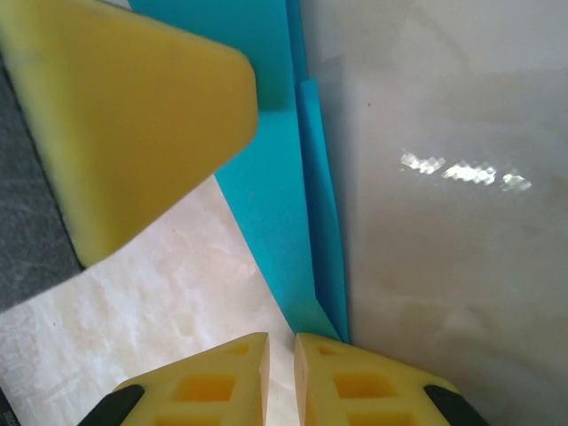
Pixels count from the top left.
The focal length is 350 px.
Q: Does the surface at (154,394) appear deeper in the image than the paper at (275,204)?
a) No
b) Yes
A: a
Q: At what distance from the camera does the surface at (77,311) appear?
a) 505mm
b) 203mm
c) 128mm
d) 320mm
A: b
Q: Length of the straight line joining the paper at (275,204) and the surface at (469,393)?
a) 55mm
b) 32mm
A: a
